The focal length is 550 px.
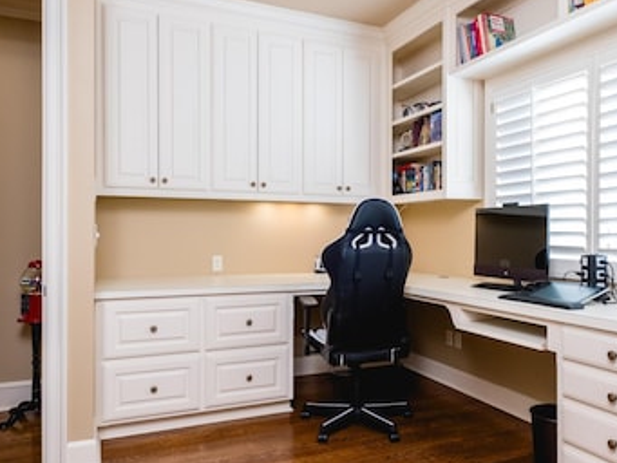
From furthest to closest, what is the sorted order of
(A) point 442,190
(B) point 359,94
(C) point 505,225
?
(B) point 359,94
(A) point 442,190
(C) point 505,225

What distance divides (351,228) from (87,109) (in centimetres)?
140

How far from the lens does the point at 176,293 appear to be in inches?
123

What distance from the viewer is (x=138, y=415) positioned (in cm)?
305

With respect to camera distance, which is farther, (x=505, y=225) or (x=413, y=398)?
(x=413, y=398)

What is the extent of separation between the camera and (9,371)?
3.65m

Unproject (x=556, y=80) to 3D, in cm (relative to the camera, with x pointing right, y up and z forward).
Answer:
(134, 81, 286)

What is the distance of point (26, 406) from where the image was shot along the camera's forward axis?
11.2 ft

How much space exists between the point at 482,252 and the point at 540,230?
45cm

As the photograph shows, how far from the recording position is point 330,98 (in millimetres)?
3990

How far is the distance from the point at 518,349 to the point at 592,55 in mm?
1657

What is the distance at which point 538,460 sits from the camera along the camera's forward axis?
2.31m

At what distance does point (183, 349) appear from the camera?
3.14 meters

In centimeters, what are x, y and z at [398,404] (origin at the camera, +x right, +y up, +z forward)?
(53, -99, 314)

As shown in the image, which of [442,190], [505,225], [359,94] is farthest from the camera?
[359,94]

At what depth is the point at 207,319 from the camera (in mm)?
3189

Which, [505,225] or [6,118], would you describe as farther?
[6,118]

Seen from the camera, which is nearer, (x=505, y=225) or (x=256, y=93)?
(x=505, y=225)

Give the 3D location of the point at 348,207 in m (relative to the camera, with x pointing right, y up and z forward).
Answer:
(0.33, 0.20, 4.36)

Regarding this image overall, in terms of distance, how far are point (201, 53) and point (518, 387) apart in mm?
2862

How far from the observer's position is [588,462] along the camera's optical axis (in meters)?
2.01

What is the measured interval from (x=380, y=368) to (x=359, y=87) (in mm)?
2189

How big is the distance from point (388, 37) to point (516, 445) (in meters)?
2.91
